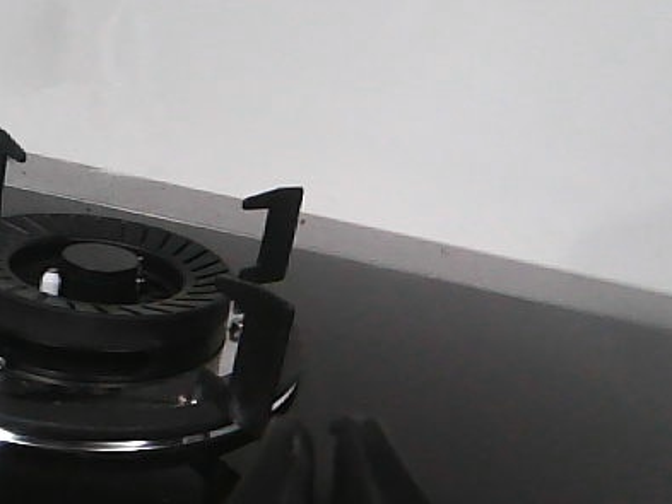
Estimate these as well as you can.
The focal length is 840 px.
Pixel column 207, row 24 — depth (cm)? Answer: 57.9 cm
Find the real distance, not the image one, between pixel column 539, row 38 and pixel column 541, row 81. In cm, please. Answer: 2.9 cm
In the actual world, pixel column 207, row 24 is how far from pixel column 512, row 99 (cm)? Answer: 21.8 cm
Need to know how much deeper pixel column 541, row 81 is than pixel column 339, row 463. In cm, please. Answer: 48.8 cm
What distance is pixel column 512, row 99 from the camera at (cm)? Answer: 59.1 cm
